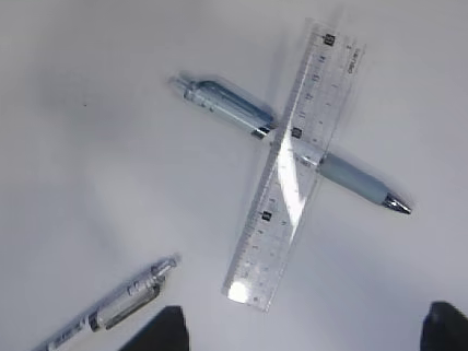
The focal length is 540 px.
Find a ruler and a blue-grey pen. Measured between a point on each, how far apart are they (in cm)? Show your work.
Ruler: at (330, 62), depth ≈ 28.8 cm
Blue-grey pen: at (138, 292), depth ≈ 31.3 cm
Offset across the image ≈ 16.9 cm
Depth offset = 31.3 - 28.8 = 2.5 cm
Straight-line distance = √(offset across the image² + depth offset²) = √(16.9² + 2.5²) = 17.1 cm
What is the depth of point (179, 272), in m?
0.318
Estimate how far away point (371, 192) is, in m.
0.287
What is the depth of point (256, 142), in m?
0.300
